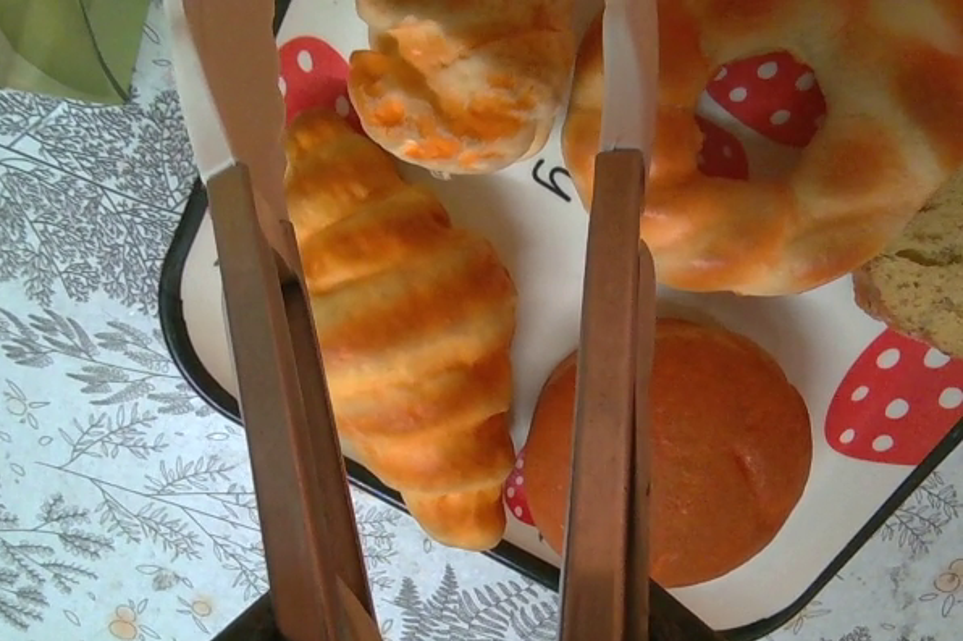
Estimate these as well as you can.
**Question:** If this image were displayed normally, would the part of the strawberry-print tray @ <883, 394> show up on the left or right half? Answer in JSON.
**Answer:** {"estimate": "right"}

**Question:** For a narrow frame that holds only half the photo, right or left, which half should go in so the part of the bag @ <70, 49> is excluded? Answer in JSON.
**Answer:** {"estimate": "right"}

